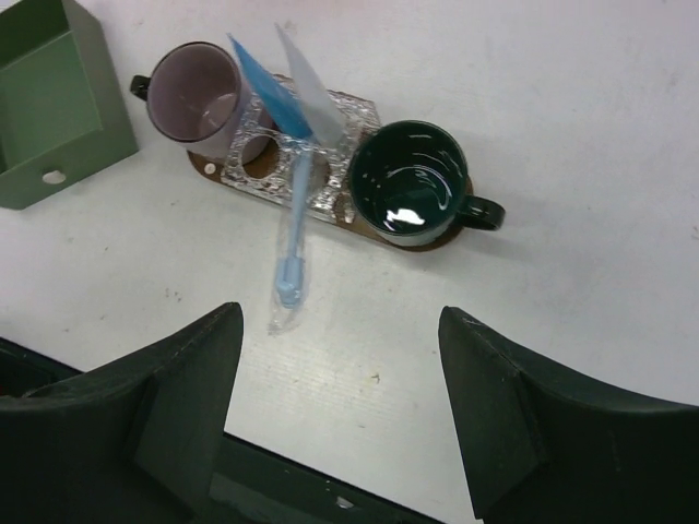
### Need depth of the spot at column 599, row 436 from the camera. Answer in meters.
Roughly 0.056 m

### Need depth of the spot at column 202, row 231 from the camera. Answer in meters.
Roughly 0.474 m

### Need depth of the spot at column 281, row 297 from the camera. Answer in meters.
Roughly 0.264 m

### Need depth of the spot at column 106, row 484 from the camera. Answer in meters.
Roughly 0.066 m

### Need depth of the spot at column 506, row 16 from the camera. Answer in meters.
Roughly 0.426 m

